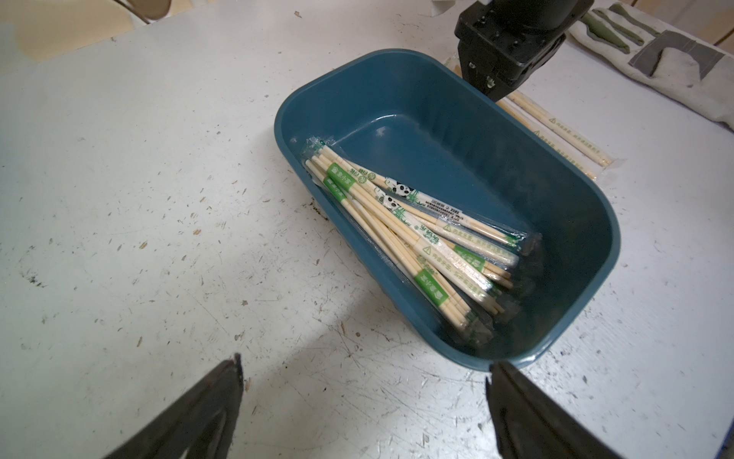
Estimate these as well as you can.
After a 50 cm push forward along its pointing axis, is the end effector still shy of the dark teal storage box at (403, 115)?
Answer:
No.
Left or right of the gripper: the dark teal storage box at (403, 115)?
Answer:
Right.
